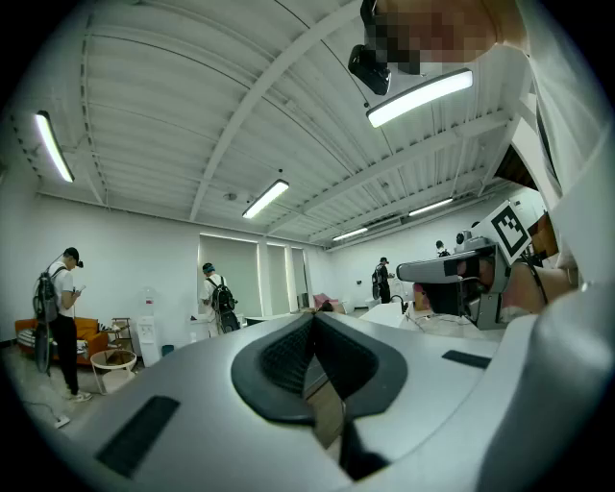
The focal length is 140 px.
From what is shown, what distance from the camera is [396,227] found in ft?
13.625

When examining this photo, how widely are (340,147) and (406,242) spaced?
3.921 m

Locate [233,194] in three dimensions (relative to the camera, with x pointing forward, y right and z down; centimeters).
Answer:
(177.8, -102.7, -67.0)

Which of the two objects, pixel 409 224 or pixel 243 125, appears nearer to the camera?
pixel 243 125

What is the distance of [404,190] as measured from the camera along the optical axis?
108.93 inches

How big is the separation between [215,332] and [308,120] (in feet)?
10.519

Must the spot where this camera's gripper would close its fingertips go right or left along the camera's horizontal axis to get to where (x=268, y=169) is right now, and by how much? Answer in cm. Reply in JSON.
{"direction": "left", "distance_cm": 57.5}

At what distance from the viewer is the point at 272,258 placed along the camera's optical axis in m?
4.047

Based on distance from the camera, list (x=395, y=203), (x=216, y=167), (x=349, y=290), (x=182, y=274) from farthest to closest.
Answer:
(x=349, y=290) > (x=395, y=203) > (x=182, y=274) > (x=216, y=167)

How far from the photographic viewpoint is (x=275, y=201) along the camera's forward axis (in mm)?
2687

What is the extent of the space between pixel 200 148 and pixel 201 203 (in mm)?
1291

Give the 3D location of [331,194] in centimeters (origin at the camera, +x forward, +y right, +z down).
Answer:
(250.0, 39.9, -88.6)

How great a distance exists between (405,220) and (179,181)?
5.575 metres

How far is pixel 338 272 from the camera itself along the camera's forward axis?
5.548 metres

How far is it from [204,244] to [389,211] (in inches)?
173.47

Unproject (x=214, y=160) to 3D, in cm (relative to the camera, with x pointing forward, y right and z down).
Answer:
(138.4, -110.0, -97.3)

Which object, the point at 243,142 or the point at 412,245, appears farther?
the point at 412,245

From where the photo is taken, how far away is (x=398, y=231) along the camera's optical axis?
4364 mm

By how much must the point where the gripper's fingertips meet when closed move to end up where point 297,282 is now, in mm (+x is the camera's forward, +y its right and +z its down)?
(4342, -366, 1180)

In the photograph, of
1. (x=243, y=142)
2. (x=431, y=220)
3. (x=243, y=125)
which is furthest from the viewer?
(x=431, y=220)

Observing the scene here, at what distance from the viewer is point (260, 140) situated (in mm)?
1401

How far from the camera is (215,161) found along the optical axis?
4.603 feet

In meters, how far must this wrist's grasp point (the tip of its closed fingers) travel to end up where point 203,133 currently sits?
1.954

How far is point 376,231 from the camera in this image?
443.1 cm

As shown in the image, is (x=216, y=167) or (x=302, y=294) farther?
(x=302, y=294)

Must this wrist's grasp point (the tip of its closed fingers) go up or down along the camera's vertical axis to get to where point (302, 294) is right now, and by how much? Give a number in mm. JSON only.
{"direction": "down", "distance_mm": 1564}

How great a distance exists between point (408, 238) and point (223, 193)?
16.771 ft
